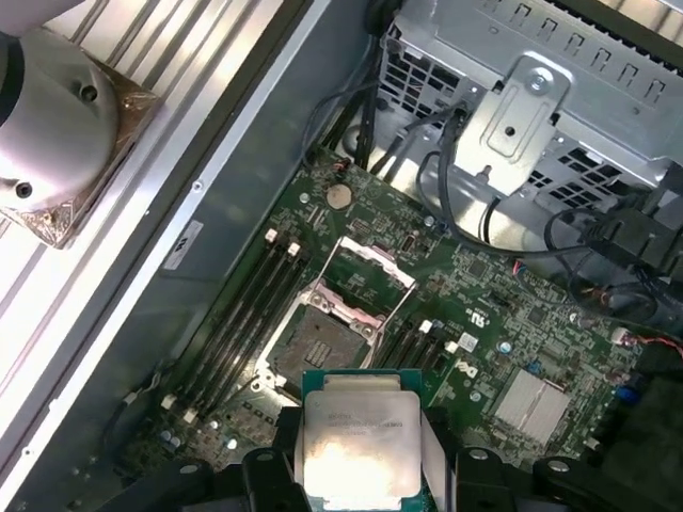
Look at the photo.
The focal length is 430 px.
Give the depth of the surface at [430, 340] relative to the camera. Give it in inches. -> 12.5 inches
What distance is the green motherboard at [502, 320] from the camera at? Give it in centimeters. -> 33.0 centimeters
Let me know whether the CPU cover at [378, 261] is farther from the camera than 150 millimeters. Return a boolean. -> true
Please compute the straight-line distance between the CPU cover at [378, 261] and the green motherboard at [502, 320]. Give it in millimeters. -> 107 millimeters
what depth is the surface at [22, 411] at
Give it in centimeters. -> 18.3 centimeters
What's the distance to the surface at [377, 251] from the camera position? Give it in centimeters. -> 33.5 centimeters
